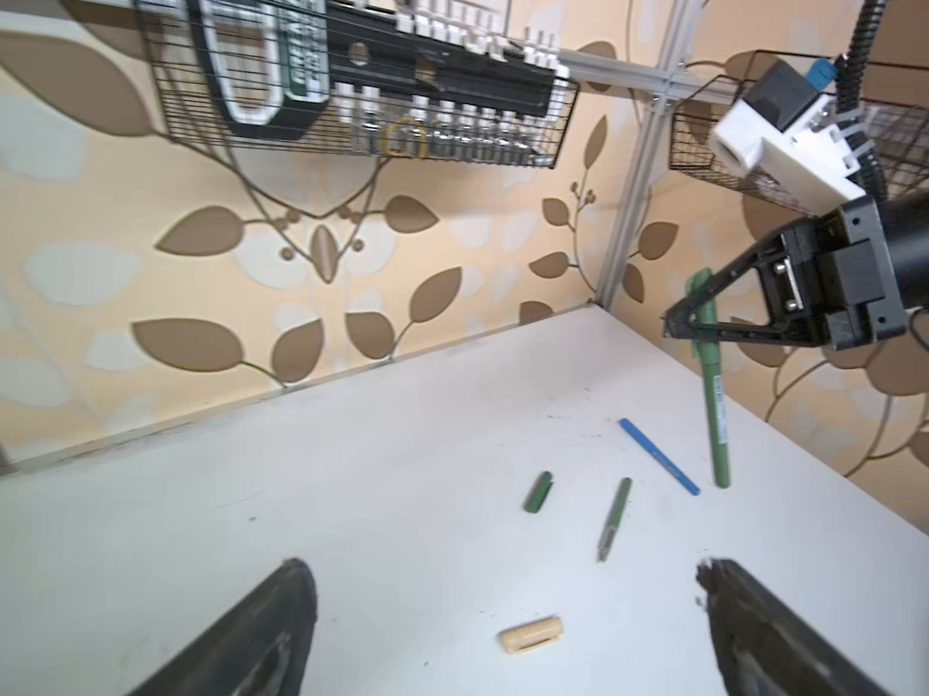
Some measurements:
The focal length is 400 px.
If each object's y is its pixel distance from the top edge of the image, which is farther from zero, the dark green pen cap at pixel (534,501) or the thin dark green plastic pen at pixel (705,350)?
the dark green pen cap
If the dark green pen cap at pixel (534,501) tows the thin dark green plastic pen at pixel (705,350) behind it, which way is the pair heading in the image, left or right?
left
To stop the dark green pen cap at pixel (534,501) from being pushed sideways into the thin dark green plastic pen at pixel (705,350), which side of the dark green pen cap at pixel (534,501) should a stopper go on, right or left, as the camera sees it?
right
If this were one lens of a stereo pair, which would show the larger disparity between left and right images: the thin dark green plastic pen at pixel (705,350) or the dark green pen cap at pixel (534,501)?
the thin dark green plastic pen
Does `assert z(the dark green pen cap at pixel (534,501)) >= z(the thin dark green plastic pen at pixel (705,350))` pass, with z the distance along the camera's optical axis?
yes
